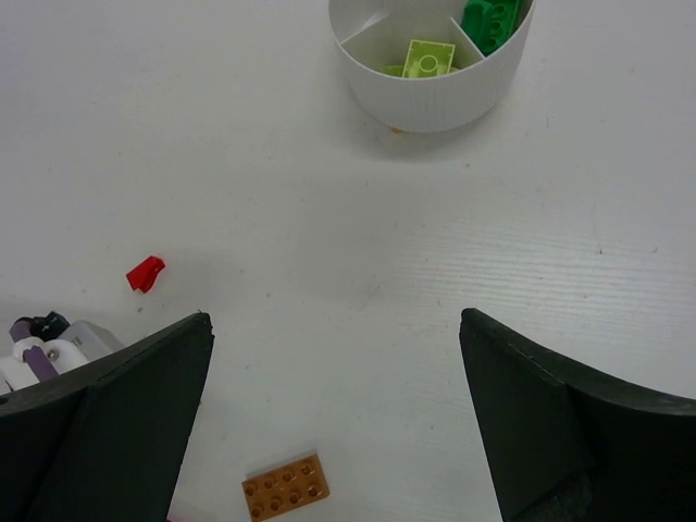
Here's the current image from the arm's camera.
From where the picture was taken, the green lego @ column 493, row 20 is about 320 millimetres away.
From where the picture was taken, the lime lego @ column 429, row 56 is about 303 millimetres away.
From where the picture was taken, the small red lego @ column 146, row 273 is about 393 millimetres away.
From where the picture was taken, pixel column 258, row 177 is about 407 millimetres away.
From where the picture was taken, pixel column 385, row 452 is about 327 millimetres away.
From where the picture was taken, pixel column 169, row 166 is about 433 millimetres away.
